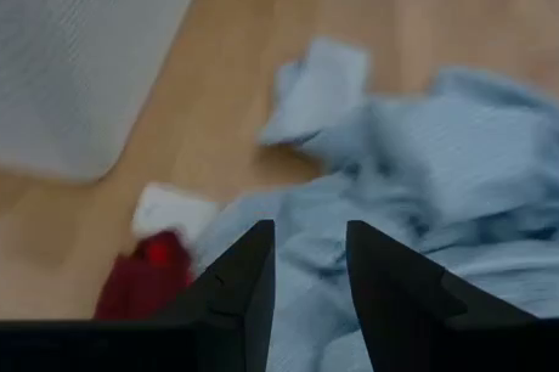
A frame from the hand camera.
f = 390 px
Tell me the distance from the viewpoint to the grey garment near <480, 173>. 20.3 cm
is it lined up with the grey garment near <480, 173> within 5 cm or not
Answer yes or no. No
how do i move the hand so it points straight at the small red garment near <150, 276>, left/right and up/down Left by 7.4 cm, down by 6.1 cm
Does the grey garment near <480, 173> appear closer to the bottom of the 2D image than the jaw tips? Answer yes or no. No
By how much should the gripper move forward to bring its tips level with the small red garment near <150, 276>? 7.1 cm
